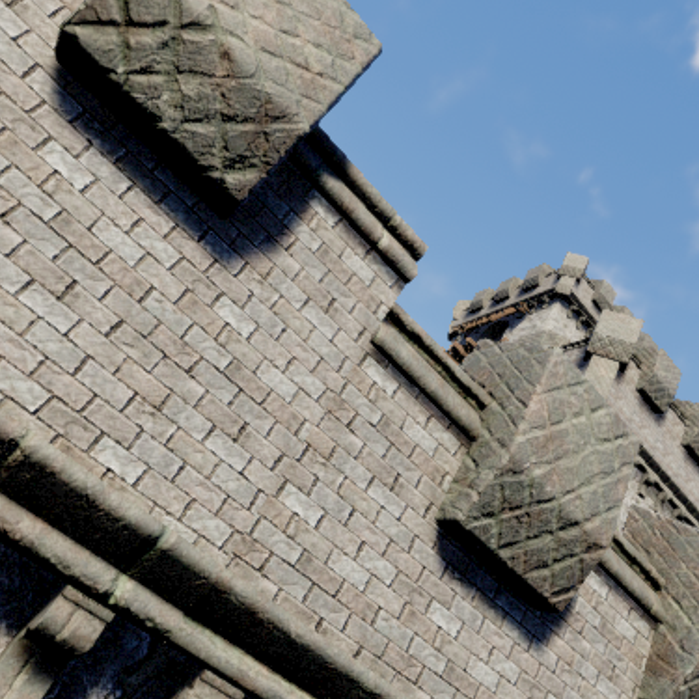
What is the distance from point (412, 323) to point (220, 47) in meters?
2.37

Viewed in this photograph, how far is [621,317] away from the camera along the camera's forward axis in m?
20.1

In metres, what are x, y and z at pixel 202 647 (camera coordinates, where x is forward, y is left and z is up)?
(3.50, 0.90, -1.83)

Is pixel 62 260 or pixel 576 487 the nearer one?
pixel 62 260

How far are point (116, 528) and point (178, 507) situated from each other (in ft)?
1.19

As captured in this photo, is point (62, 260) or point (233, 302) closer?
point (62, 260)

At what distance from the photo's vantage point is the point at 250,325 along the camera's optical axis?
4.11 m

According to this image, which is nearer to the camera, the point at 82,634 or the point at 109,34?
the point at 82,634

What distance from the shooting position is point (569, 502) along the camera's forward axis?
4712 mm

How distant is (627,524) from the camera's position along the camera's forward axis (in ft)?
22.8

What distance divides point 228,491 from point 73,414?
102 cm

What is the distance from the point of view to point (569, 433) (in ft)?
16.1

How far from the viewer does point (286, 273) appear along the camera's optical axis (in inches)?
172

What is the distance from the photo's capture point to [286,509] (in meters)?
3.94

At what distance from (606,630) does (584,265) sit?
3529cm

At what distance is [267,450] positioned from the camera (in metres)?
3.94

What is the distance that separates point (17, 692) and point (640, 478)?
2019 cm

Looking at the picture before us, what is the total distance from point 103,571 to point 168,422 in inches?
36.4

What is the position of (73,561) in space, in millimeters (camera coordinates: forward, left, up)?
(3223, 1524, -1183)

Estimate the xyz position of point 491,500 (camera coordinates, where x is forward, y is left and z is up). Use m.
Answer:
(4.46, -1.09, -1.17)

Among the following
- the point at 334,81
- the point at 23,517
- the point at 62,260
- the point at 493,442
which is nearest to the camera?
the point at 23,517

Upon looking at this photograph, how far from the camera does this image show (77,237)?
363 cm

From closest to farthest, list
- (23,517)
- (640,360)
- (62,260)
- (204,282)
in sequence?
(23,517) → (62,260) → (204,282) → (640,360)
